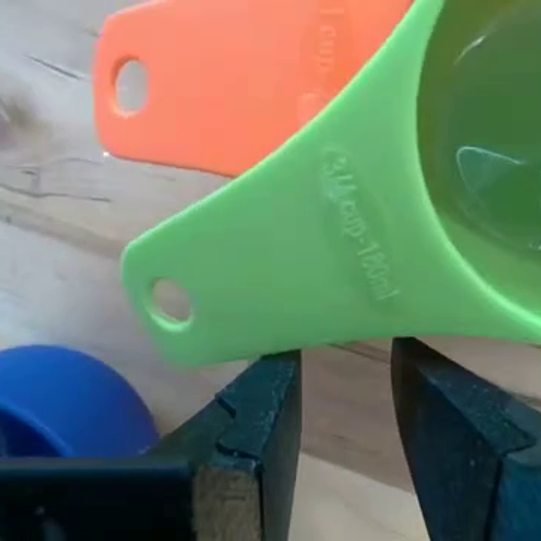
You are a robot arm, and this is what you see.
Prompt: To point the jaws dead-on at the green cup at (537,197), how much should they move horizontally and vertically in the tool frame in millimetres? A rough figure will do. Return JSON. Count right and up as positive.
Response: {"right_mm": 50, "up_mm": 29}

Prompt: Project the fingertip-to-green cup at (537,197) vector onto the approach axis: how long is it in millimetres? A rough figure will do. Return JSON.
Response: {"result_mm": 29}

